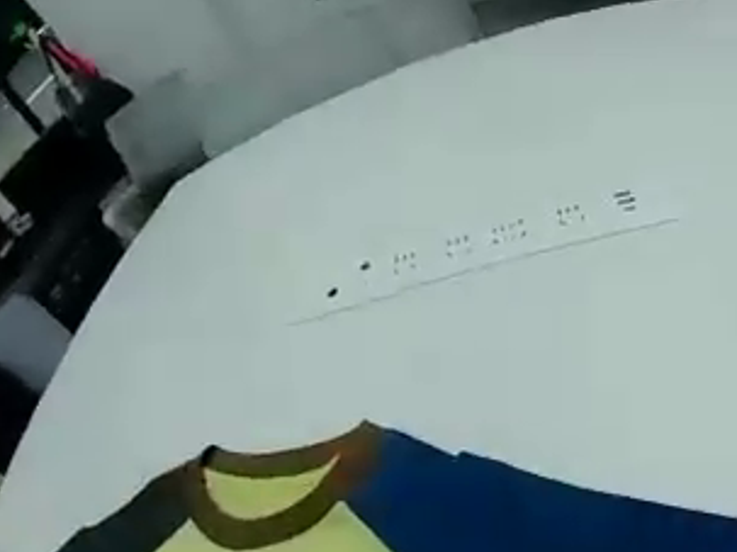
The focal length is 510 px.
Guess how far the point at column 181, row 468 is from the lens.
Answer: 327mm
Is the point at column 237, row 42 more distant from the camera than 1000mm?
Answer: Yep
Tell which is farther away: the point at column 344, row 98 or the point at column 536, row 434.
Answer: The point at column 344, row 98
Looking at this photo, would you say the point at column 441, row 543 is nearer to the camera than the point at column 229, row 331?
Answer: Yep
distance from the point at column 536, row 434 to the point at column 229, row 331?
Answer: 293mm
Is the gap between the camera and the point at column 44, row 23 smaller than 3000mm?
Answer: Yep
